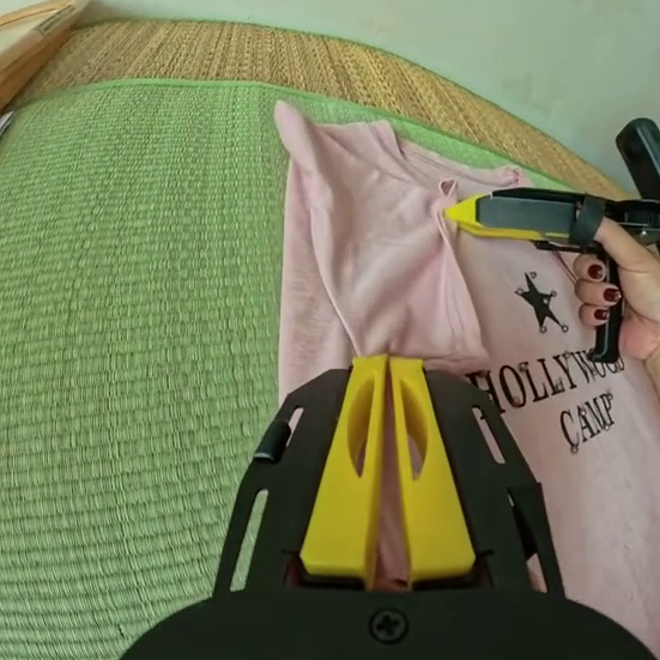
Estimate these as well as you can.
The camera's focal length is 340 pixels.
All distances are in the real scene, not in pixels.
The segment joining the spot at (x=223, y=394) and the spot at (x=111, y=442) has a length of 81 millimeters.
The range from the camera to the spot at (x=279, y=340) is 250 millimeters.
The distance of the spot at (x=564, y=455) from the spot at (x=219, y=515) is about 323 millimeters.
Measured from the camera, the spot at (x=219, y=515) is 183 millimeters away.
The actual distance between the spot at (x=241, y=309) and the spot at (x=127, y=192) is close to 169 millimeters.
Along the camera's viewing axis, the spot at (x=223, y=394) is 221 millimeters out.
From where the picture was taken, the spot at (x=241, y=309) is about 256 millimeters away.
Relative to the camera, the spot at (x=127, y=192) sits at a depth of 276 millimeters.
